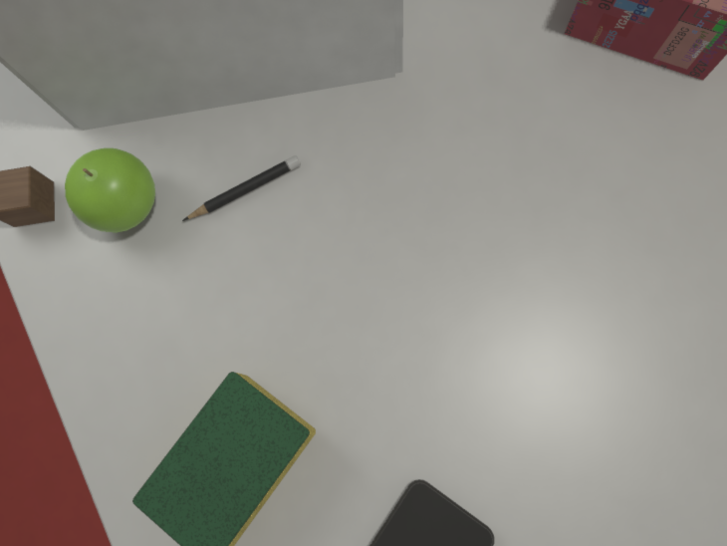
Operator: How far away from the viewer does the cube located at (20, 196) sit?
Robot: Roughly 45.9 cm.
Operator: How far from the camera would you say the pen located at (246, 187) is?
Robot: Roughly 47.8 cm.
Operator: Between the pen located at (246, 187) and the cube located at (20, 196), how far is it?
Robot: Roughly 17.8 cm.
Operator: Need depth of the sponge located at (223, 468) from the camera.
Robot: Roughly 39.8 cm.
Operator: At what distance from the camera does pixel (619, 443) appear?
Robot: Roughly 42.3 cm.
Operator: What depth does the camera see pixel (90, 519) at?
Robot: Roughly 108.1 cm.
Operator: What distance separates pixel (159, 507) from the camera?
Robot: Roughly 39.4 cm.
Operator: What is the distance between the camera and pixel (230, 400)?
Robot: Roughly 40.8 cm.
